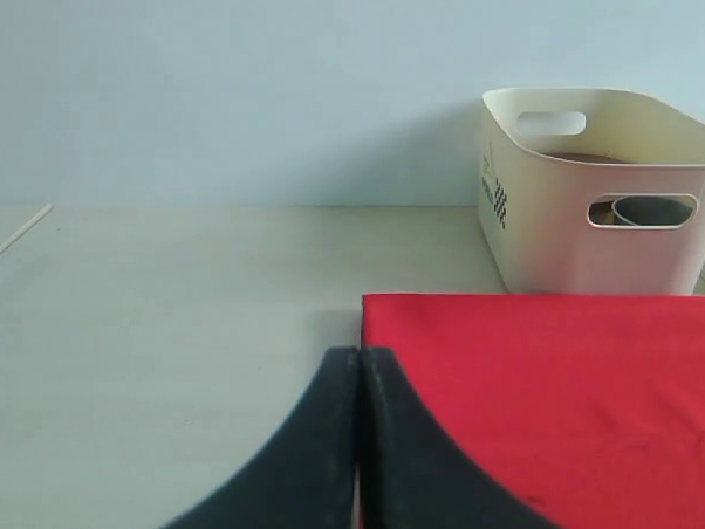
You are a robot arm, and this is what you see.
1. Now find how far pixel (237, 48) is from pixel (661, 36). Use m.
0.430 metres
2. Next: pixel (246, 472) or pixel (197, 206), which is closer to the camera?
pixel (246, 472)
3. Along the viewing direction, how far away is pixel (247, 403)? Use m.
0.397 metres
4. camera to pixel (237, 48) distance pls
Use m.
0.584 metres
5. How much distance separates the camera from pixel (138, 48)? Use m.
0.586 metres
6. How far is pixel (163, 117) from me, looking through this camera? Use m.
0.626 metres
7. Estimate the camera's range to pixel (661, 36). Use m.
0.573 metres
